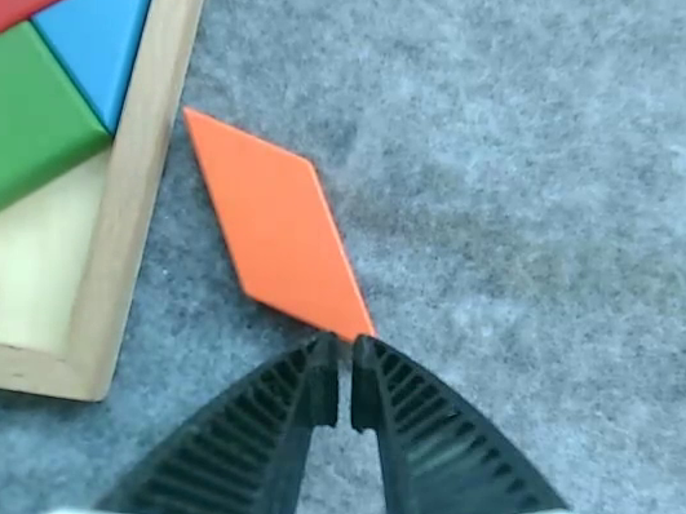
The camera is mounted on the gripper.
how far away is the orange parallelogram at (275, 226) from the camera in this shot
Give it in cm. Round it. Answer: 14 centimeters
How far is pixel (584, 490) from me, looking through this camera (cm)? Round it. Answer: 14 centimeters
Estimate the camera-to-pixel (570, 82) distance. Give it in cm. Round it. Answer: 16 centimeters
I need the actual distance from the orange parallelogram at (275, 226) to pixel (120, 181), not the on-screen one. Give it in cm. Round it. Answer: 4 centimeters
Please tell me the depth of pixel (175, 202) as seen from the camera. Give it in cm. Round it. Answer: 15 centimeters
